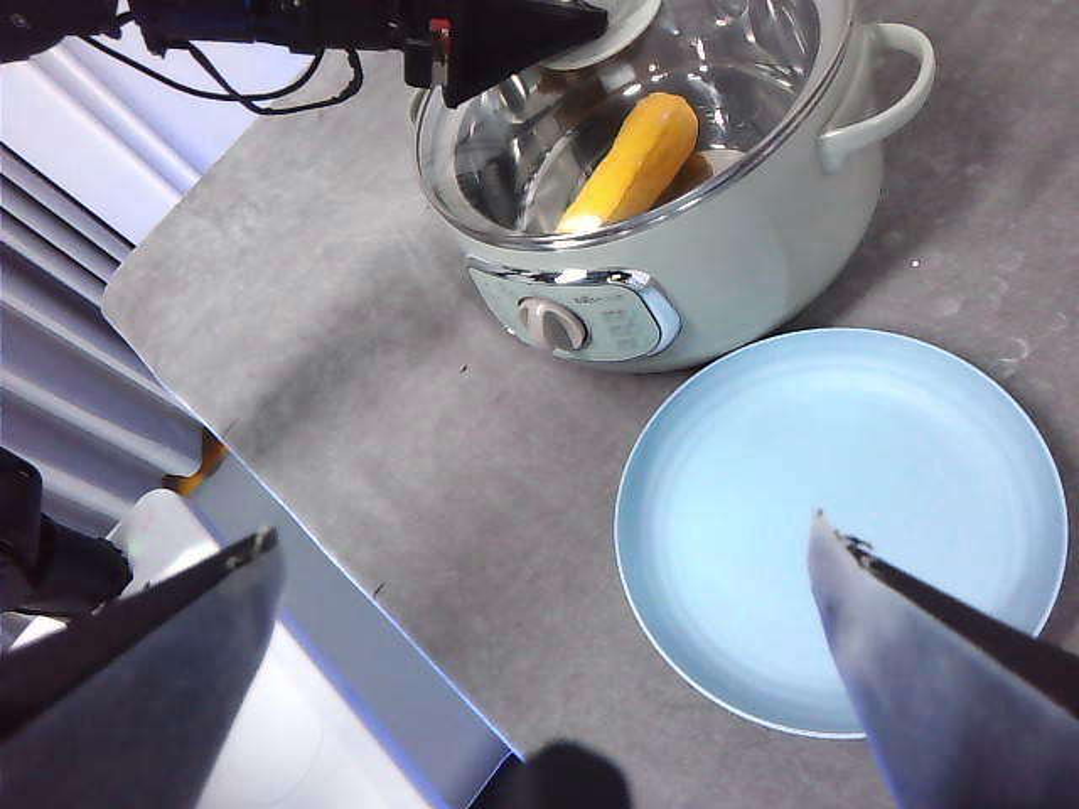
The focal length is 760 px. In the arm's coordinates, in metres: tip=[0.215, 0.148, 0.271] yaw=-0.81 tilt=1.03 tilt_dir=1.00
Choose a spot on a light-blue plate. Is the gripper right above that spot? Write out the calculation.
Light-blue plate: at (870, 428)
Spot straight below the gripper: (764, 783)
Gap right in the picture ~ 0.079 m
Gap up in the picture ~ 0.157 m
Picture right, in the arm's axes = (cos(yaw), sin(yaw)) = (cos(-0.81), sin(-0.81)) = (0.689, -0.724)
Picture up, in the arm's axes = (-sin(yaw), cos(yaw)) = (0.724, 0.689)
Move = gap right * picture right + gap up * picture up = 0.079 * (0.689, -0.724) + 0.157 * (0.724, 0.689) = (0.168, 0.051) m
Target = tip + move = (0.215, 0.148) + (0.168, 0.051) = (0.383, 0.199) m
Distance to move = sqrt(0.168**2 + 0.051**2) = 0.176 m
Lined up (within 0.02 m)? 0.176 >= 0.02, so no
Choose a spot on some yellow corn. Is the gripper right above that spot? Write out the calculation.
Yellow corn: at (658, 135)
Spot straight below the gripper: (764, 783)
Gap right in the picture ~ 0.003 m
Gap up in the picture ~ 0.322 m
Picture right, in the arm's axes = (cos(yaw), sin(yaw)) = (cos(-0.81), sin(-0.81)) = (0.689, -0.724)
Picture up, in the arm's axes = (-sin(yaw), cos(yaw)) = (0.724, 0.689)
Move = gap right * picture right + gap up * picture up = 0.003 * (0.689, -0.724) + 0.322 * (0.724, 0.689) = (0.235, 0.220) m
Target = tip + move = (0.215, 0.148) + (0.235, 0.220) = (0.450, 0.368) m
Distance to move = sqrt(0.235**2 + 0.220**2) = 0.322 m
Lined up (within 0.02 m)? 0.322 >= 0.02, so no
